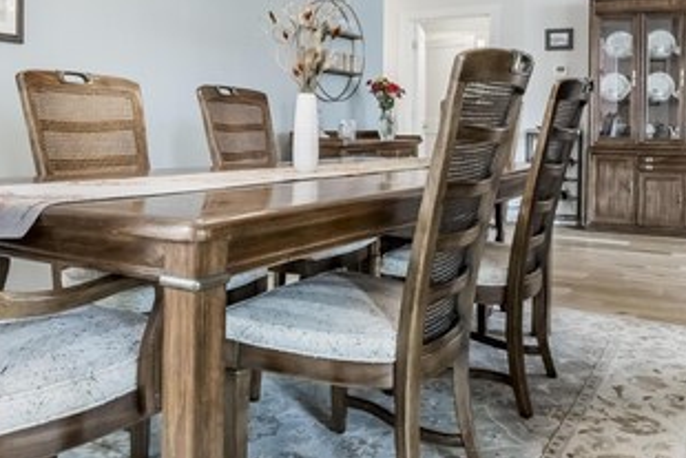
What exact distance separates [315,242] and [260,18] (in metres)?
3.27

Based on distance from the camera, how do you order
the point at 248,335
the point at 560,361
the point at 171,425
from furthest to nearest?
the point at 560,361, the point at 248,335, the point at 171,425

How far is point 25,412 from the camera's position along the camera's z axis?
116 cm

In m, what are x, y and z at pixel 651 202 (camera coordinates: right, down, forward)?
(2.55, -0.22, 5.52)

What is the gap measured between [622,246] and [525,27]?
241cm

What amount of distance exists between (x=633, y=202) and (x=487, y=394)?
3838 millimetres

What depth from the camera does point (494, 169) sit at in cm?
153

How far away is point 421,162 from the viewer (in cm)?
268

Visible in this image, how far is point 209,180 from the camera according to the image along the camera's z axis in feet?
6.06

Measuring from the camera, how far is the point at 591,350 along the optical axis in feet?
9.06

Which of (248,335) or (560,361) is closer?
(248,335)

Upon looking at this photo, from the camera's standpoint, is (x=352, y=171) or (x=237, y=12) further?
(x=237, y=12)

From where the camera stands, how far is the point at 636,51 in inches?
217

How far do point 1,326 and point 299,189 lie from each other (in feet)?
2.14

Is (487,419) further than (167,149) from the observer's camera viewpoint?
No

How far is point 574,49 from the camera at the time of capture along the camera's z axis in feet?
20.1

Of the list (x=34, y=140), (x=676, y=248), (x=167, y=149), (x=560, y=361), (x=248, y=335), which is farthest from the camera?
(x=676, y=248)

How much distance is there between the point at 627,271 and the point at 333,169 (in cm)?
264

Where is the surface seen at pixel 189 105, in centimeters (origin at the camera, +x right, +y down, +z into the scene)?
(-84, -70, 385)

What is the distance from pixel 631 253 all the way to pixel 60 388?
4386 mm

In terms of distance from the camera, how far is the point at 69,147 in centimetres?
217

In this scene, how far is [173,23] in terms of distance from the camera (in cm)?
369

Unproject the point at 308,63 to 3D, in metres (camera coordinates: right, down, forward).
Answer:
(-0.11, -0.54, 2.19)
